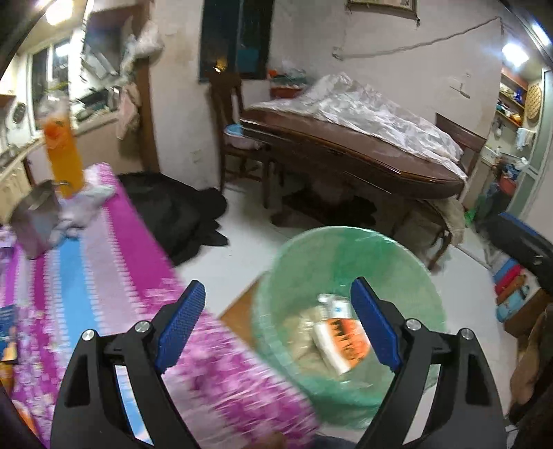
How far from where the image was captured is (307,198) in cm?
132.6

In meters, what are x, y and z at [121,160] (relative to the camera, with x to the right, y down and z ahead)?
(-1.170, -0.504, 1.207)

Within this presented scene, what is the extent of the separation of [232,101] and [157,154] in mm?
701

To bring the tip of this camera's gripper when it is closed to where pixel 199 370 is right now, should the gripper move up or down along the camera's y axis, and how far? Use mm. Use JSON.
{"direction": "down", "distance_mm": 92}

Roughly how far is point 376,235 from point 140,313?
0.333m

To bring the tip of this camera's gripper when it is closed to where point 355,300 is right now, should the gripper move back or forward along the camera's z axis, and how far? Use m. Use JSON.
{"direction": "back", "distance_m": 0.025}

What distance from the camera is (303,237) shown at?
283mm

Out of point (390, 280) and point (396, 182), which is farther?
point (396, 182)

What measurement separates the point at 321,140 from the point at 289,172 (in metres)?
1.425

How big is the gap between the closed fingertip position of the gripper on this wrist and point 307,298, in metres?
0.244

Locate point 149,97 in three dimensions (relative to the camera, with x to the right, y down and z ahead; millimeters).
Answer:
(-796, -809, 941)

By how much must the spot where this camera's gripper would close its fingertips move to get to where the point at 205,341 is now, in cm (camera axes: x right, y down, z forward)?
(-6.9, 7.3, 4.2)

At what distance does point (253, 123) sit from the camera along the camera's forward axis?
72.4 centimetres

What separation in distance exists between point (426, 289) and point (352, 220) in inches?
39.48

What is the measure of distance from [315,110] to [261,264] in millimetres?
856

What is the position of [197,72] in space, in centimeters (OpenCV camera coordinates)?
(-56.0, -108.0, 109.5)

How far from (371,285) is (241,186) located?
1.608 meters

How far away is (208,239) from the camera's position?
1.271m

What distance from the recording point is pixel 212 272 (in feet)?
3.711

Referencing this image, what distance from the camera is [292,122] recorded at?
0.734 metres

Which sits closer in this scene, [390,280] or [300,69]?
[390,280]

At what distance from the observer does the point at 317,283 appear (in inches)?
13.92

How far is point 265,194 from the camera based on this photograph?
59.64 inches

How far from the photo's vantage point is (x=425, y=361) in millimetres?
46

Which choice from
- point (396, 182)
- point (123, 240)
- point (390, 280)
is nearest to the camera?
point (123, 240)

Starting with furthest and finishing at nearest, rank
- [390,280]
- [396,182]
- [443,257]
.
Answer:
[443,257]
[396,182]
[390,280]

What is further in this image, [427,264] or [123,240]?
[427,264]
